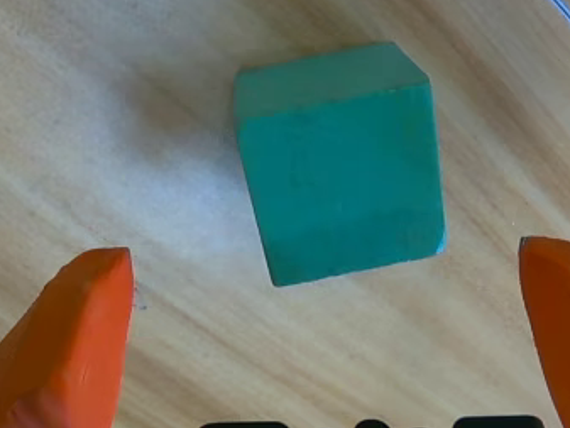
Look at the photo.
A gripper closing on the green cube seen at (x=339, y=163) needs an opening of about 4 cm.
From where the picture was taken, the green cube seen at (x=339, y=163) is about 14 cm away.
